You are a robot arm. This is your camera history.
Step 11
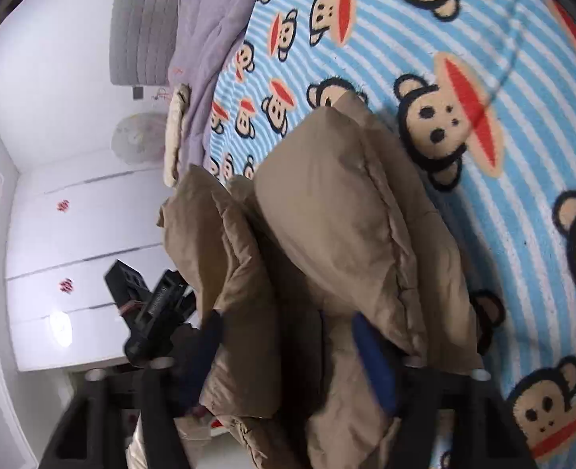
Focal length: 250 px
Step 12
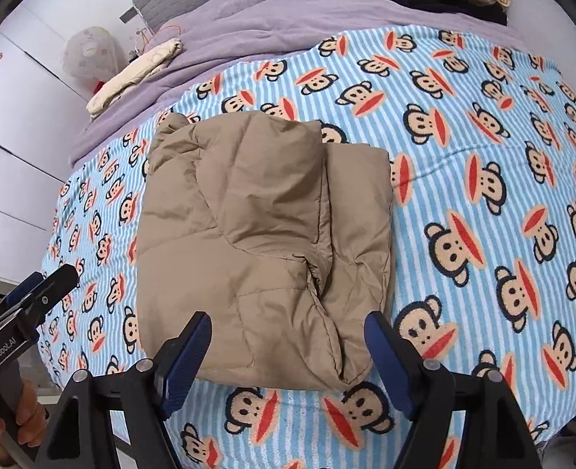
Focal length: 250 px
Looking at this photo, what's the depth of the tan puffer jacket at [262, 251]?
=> 19.8 cm.
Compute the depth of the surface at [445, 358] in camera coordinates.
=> 20.0 cm.
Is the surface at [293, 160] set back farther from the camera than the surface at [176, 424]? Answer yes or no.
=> No.
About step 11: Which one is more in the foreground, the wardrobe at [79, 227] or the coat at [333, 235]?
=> The coat.
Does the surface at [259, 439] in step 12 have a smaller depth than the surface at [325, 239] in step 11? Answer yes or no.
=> No.
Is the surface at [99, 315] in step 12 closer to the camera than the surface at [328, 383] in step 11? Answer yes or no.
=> No.
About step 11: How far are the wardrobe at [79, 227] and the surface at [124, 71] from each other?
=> 125.8 cm.
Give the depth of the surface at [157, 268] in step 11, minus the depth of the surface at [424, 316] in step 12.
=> 143.1 cm.
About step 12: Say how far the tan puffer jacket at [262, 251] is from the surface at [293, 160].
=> 8.1 cm.
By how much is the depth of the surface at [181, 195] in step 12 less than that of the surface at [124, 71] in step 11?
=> 85.9 cm.
